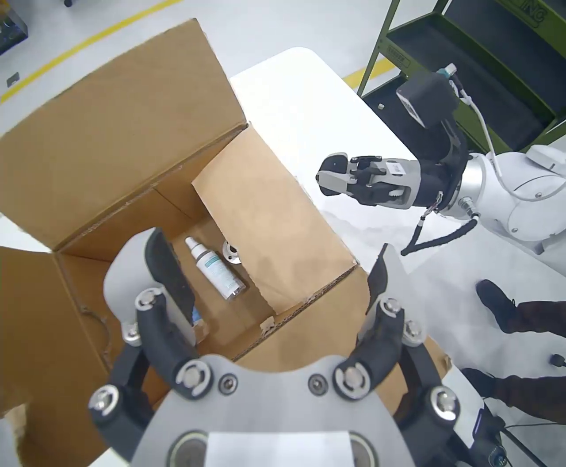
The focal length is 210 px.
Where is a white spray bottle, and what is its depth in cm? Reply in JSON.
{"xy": [216, 269], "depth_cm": 35.9}
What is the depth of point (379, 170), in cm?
24.5
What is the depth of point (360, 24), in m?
1.39
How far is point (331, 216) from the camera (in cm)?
42.1
